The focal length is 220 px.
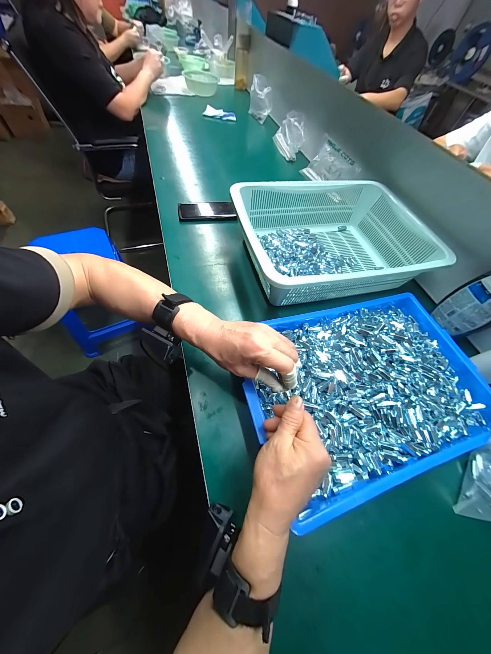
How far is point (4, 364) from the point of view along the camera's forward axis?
0.230 m

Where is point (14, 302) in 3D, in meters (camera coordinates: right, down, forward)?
(-0.244, -0.026, 0.229)

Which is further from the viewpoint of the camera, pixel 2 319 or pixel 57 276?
pixel 57 276

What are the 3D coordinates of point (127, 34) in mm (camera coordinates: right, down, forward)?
(-748, -1860, 1376)

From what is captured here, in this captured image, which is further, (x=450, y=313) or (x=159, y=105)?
(x=159, y=105)

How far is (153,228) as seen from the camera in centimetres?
189.0

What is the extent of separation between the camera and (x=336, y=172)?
0.718m

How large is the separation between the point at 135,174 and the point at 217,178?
1.508ft

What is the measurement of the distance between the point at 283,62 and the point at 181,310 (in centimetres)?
136.8

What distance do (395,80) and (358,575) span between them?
6.871 feet

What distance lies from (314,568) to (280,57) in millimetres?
1670

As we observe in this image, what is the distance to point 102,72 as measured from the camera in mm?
843

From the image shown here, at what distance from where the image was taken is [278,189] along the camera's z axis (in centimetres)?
52.5

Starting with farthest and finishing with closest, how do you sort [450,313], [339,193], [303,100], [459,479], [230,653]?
[303,100]
[339,193]
[450,313]
[459,479]
[230,653]

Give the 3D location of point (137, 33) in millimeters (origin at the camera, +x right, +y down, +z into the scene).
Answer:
(-693, -1883, 1390)

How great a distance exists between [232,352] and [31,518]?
0.740ft

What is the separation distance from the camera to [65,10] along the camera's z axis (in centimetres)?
76.7

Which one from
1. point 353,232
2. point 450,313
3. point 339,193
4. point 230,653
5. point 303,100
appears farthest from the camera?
point 303,100

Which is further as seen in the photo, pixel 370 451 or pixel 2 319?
pixel 370 451

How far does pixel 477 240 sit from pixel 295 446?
575 mm

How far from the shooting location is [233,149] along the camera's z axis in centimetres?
119.2

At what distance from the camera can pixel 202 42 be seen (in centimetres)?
146.9

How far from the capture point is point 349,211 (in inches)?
24.52
